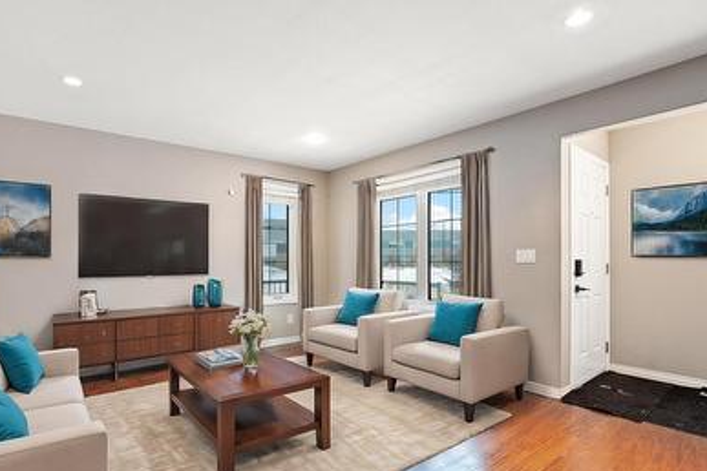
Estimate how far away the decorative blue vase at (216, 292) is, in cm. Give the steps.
Opposite edges: (214, 278), (214, 307)
Physical size ≈ 35.7 cm
Apparent size = 307 − 278 = 29 px
Focal length ≈ 380 px
Distance from the camera = focal length × physical size / apparent size = 380 × 35.7 / 29 = 467.8 cm
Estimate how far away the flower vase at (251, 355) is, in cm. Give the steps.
Opposite edges: (251, 334), (251, 374)
Physical size ≈ 27.8 cm
Apparent size = 374 − 334 = 40 px
Distance from the camera = focal length × physical size / apparent size = 380 × 27.8 / 40 = 264.1 cm
